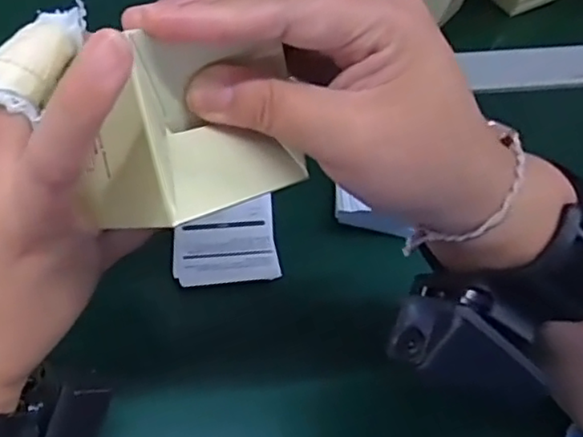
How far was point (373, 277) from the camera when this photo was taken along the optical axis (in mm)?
358

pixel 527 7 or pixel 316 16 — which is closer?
pixel 316 16

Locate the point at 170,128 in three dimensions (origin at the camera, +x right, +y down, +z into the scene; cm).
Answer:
(-4.1, -3.0, 20.5)

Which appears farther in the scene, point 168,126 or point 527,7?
point 527,7

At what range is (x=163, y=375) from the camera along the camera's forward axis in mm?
348

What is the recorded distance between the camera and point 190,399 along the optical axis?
344mm

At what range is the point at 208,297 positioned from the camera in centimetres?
36.2

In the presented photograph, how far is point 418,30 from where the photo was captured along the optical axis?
0.662ft

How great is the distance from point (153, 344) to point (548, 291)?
0.20 m

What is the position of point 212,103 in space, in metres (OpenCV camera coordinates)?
(-0.027, -0.038, 0.207)

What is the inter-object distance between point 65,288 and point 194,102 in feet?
0.26

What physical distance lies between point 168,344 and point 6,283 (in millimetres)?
167

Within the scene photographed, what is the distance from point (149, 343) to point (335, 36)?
218 mm

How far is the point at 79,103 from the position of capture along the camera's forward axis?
0.500 ft

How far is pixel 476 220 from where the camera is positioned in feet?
0.76

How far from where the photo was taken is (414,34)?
20.0 cm

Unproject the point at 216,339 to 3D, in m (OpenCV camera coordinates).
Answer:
(-0.043, 0.067, 0.360)

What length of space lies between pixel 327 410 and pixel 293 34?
228mm

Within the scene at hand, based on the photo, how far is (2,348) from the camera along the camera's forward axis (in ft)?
0.67

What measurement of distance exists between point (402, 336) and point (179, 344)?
150mm
